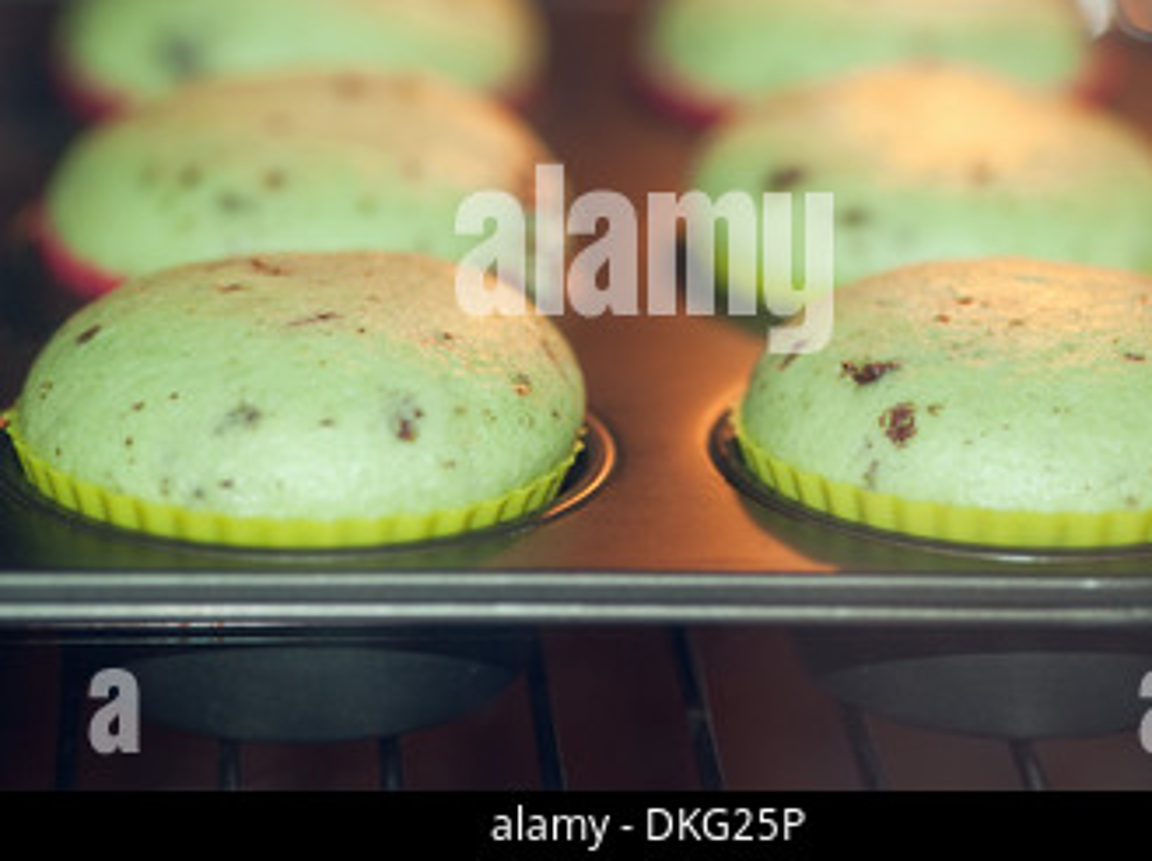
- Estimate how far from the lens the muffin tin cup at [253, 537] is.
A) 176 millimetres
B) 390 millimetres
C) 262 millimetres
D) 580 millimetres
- B)
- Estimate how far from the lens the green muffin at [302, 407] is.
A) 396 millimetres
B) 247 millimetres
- A)
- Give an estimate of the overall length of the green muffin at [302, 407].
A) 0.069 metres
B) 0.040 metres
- A)
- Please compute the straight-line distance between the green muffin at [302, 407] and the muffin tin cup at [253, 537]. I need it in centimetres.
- 1.7 centimetres.
